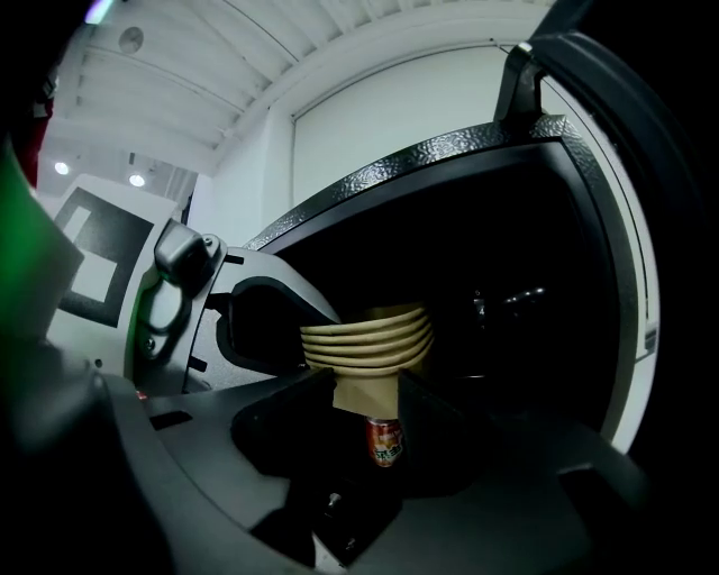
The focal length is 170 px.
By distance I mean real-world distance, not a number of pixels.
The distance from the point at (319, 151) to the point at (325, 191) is 116.9 centimetres.
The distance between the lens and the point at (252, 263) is 10.6 centimetres.
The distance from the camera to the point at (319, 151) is 91.7 centimetres.
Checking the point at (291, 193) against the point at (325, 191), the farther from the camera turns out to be the point at (291, 193).
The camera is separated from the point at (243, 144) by 111.9 centimetres.
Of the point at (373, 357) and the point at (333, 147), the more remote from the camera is the point at (333, 147).
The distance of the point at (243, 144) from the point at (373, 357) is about 203.5 centimetres.
